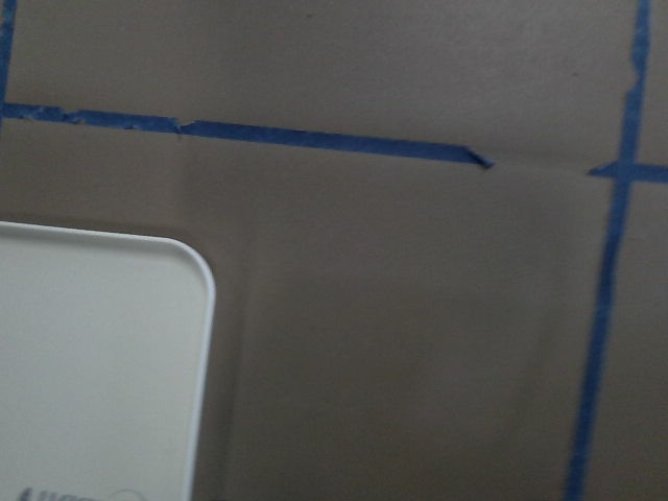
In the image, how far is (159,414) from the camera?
29.5 cm

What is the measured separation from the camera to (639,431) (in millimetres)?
264

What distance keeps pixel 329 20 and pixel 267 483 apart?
0.281 m

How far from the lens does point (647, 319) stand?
264 mm

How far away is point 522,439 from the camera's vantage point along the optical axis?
0.889ft

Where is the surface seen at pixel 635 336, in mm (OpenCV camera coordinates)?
(165, 48, 265)

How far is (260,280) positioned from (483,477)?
17.1 centimetres

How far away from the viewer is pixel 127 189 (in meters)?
0.305

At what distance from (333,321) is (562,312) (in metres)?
0.129

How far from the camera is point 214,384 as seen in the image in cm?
29.3

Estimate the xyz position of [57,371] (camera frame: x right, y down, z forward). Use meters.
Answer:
(-0.176, 0.077, 0.305)

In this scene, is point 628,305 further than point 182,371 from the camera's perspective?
No

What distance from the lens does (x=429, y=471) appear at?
27.7 cm

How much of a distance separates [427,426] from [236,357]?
0.120 meters

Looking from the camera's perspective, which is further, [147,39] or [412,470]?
[147,39]

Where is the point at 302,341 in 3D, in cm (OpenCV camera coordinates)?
(-2.0, 5.6, 28.8)

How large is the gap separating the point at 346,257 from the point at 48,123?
0.699ft

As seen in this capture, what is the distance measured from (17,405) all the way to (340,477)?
211 mm

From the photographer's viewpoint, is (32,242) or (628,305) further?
(32,242)

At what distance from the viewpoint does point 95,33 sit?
0.311 metres

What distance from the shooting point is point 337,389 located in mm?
285
